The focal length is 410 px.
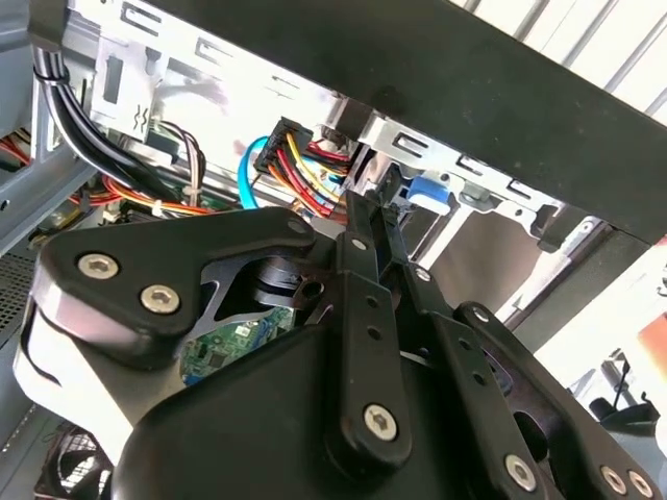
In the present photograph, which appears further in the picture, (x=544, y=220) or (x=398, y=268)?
(x=544, y=220)

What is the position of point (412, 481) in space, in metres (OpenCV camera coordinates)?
(0.013, 0.037, 0.064)

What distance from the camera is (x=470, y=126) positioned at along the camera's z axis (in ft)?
0.43

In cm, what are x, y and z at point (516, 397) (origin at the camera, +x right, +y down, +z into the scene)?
(4.5, 3.7, 10.1)

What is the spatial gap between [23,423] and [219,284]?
38.6 centimetres

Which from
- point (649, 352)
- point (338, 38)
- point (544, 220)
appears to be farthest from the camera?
point (649, 352)

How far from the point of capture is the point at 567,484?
0.08m

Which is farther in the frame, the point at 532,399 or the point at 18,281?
the point at 18,281

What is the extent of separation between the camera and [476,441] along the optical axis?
2.71 inches

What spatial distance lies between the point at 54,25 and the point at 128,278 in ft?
0.33

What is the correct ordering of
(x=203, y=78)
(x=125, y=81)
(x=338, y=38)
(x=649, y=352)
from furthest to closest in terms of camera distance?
(x=649, y=352), (x=203, y=78), (x=125, y=81), (x=338, y=38)

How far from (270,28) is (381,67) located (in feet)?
0.11

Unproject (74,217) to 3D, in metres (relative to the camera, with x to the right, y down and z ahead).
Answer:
(-0.205, -0.024, 0.326)

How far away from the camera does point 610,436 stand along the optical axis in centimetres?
8.9

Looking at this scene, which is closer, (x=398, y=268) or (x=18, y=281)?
(x=398, y=268)

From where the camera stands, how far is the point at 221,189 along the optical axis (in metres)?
0.34

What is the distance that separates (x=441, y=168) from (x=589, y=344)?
39.8 centimetres

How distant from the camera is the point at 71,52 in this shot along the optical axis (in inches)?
10.63

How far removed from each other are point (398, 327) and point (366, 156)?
0.10 metres

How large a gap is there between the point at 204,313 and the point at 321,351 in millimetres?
31

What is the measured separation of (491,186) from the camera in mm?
150

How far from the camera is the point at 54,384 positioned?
2.92 inches

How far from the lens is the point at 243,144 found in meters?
0.32
